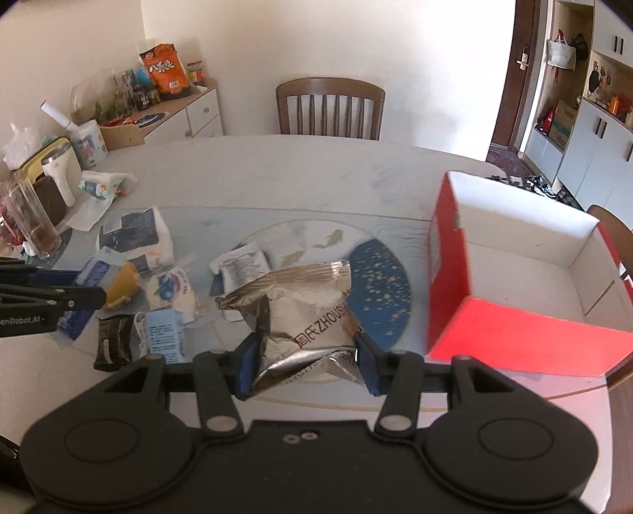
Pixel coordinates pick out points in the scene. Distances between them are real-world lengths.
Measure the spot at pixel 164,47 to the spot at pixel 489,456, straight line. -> 129.7 cm
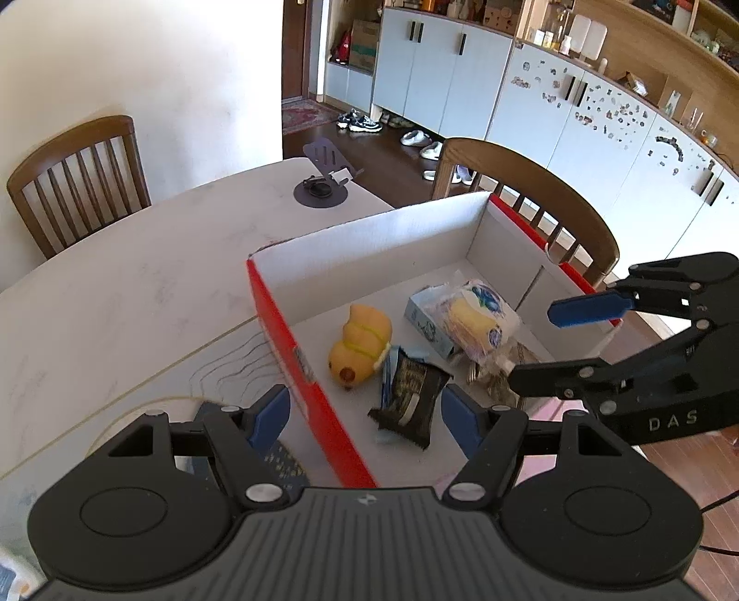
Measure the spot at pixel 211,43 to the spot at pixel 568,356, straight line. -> 123.0 cm
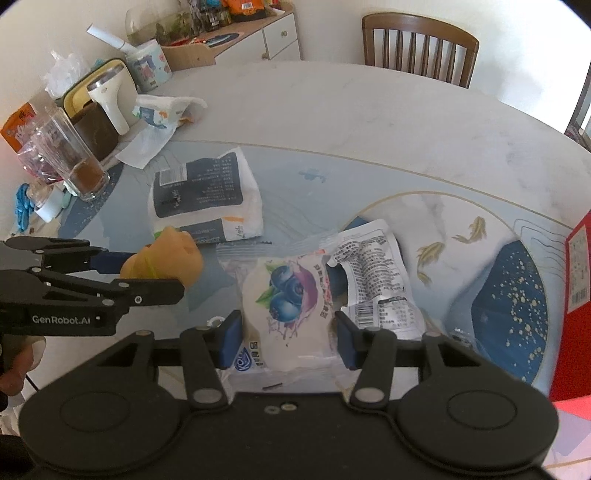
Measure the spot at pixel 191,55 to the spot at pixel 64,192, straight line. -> 47.9 cm
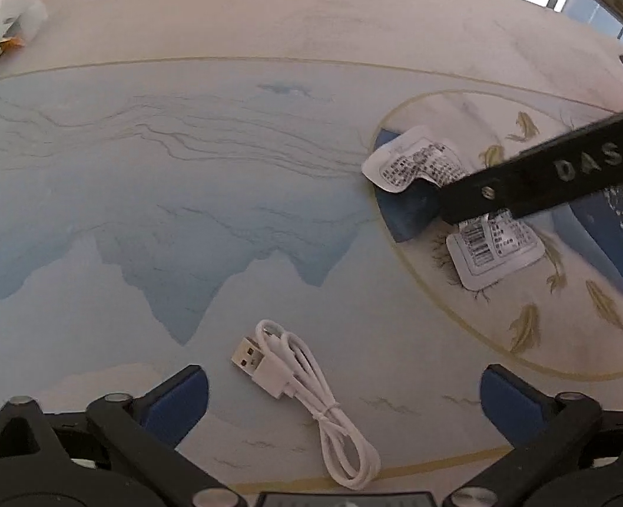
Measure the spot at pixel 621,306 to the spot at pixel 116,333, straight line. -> 28.5 cm
